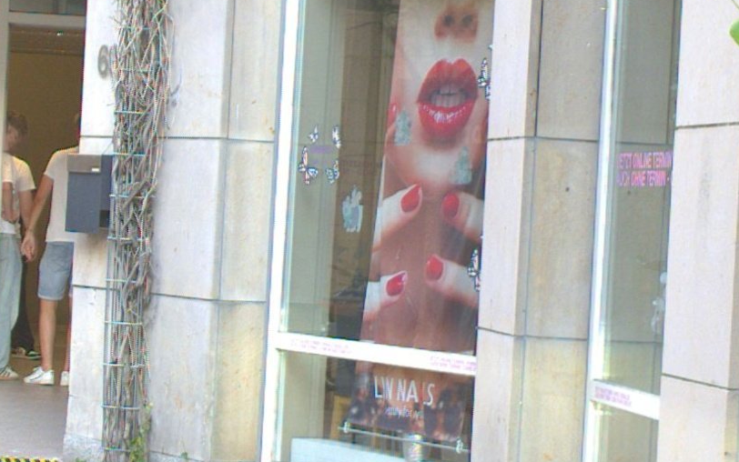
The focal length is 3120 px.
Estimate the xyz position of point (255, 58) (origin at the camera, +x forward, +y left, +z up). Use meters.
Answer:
(14.43, 0.53, 0.79)

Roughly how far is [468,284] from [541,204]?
63.5 inches

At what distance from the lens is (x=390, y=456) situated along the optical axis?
551 inches

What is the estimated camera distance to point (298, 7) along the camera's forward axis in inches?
571

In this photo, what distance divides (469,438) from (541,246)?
69.6 inches

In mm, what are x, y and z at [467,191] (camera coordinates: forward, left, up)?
(13570, -422, 173)

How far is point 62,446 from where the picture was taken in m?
17.0

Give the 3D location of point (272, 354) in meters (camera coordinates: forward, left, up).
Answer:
(14.50, 0.45, -0.57)

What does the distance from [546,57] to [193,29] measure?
133 inches

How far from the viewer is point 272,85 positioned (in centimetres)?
1446

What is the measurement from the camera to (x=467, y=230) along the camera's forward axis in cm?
1348

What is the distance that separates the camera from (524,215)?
12.1 m

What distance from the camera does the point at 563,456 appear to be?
463 inches

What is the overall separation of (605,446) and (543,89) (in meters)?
1.35

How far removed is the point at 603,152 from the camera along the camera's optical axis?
462 inches

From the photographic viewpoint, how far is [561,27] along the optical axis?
38.5ft

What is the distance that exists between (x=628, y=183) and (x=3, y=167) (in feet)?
33.7

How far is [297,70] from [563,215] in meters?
3.05
